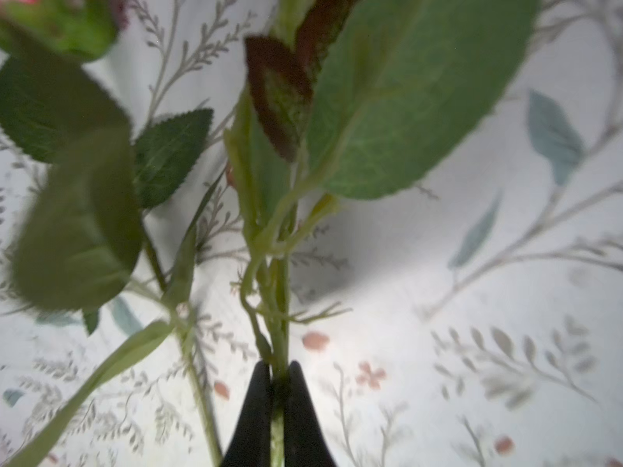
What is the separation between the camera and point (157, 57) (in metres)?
0.096

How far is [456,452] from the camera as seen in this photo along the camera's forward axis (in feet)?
0.394

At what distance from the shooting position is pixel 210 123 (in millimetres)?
99

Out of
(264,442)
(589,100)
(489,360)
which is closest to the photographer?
(264,442)

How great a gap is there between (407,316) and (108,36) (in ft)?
0.495

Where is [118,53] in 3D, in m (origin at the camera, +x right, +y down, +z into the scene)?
(-0.080, -0.070, 0.097)

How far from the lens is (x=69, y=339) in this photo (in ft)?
0.448

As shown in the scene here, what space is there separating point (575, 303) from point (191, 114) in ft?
0.498

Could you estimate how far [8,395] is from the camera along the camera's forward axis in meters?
0.156

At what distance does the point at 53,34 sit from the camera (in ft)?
0.241

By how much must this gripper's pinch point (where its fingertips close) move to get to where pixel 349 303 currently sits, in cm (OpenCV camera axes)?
(2.8, -2.2, 1.6)

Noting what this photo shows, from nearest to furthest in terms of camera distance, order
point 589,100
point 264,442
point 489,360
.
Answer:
point 264,442 < point 589,100 < point 489,360

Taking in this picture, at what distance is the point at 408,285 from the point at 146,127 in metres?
0.123

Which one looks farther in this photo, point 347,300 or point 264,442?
point 347,300

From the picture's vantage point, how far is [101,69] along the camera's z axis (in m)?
0.099

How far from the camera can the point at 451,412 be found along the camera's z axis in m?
0.116

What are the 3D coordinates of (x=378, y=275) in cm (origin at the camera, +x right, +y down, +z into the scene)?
(2.5, 1.5, 10.6)

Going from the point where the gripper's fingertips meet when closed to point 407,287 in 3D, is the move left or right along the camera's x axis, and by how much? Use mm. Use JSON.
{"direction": "right", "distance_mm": 49}

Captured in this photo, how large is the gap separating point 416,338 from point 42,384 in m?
0.222

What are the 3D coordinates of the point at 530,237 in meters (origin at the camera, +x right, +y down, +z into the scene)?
(0.072, 0.001, 0.098)

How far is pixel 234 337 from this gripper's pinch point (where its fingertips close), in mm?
36

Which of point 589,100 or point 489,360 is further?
point 489,360

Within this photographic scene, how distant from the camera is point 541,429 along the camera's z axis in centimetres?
11.3

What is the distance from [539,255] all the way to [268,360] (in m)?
0.098

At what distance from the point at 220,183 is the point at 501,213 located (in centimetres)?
10.2

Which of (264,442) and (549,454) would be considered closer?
(264,442)

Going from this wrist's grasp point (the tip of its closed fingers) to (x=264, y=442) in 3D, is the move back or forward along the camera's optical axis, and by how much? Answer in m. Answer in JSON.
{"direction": "back", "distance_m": 0.034}
